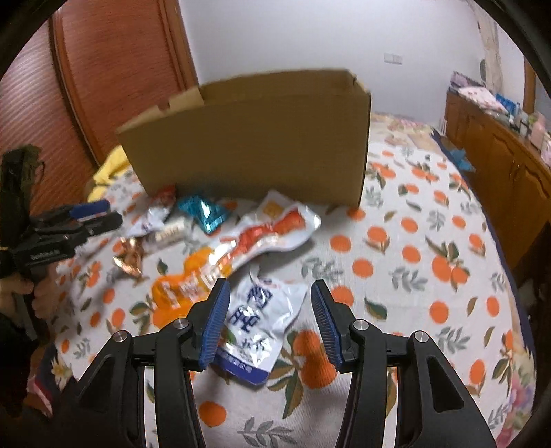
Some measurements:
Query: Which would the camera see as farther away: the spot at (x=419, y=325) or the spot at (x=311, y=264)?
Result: The spot at (x=311, y=264).
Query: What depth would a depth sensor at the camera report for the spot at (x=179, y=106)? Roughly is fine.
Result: 13 inches.
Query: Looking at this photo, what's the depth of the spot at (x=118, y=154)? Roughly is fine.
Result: 23 inches.
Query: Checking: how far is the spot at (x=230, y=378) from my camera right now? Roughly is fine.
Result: 5 inches.
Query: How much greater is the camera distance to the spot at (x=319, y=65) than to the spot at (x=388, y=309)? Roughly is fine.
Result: 52 inches.
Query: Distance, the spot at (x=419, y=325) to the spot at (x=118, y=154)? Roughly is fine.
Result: 34 inches.
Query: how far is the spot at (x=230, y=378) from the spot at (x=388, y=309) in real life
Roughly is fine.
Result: 5 inches.
